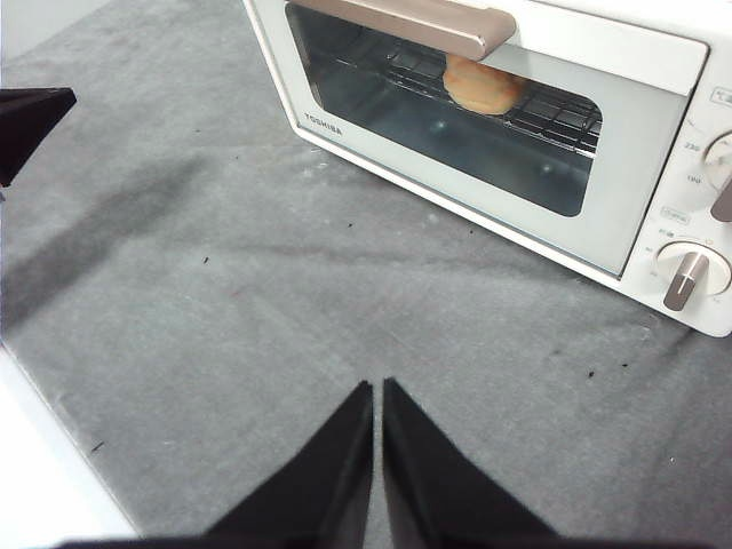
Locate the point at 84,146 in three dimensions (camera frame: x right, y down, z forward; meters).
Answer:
(-0.311, -0.135, 0.554)

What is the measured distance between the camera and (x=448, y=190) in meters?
0.389

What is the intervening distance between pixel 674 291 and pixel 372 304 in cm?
19.7

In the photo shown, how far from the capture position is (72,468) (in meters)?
0.351

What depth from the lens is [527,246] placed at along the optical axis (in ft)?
1.192

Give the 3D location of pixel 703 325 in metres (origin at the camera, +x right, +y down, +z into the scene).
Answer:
(0.191, 0.030, 0.300)

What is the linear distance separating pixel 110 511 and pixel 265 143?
33.9 centimetres

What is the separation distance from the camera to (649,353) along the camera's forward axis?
33.1cm

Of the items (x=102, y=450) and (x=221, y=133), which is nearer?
(x=102, y=450)

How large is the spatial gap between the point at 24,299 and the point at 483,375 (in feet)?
1.277

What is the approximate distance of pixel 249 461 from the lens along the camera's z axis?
13.21 inches

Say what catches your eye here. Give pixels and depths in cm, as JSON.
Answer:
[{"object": "handle", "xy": [408, 22], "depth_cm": 24.3}]

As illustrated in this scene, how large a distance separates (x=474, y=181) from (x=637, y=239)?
0.115 meters

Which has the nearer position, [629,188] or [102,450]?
[629,188]

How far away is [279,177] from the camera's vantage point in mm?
480

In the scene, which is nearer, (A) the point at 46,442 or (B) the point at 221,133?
(A) the point at 46,442

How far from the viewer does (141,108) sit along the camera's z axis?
0.578 meters

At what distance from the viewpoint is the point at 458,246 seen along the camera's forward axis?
1.321 feet
